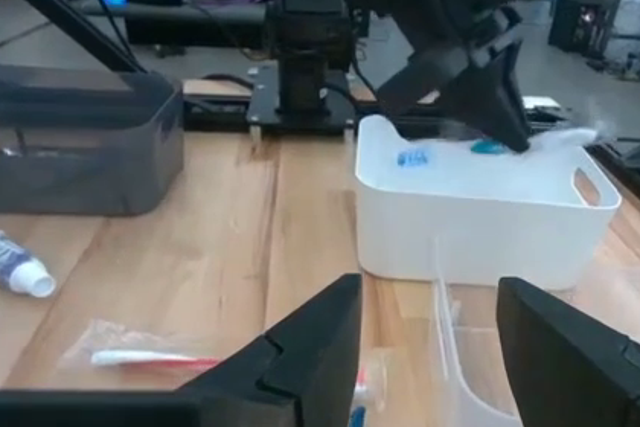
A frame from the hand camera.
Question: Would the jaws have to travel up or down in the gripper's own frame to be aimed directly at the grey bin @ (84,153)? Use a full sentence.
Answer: For pointing at the grey bin @ (84,153), the required vertical shift in the end effector's frame is down.

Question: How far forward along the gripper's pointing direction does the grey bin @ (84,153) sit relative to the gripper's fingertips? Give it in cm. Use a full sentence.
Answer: The approach depth from the fingertips to the grey bin @ (84,153) is about 28.4 cm.

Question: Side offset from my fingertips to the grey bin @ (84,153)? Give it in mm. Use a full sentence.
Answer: The sideways correction needed to align the end effector with the grey bin @ (84,153) is 255 mm to the left.

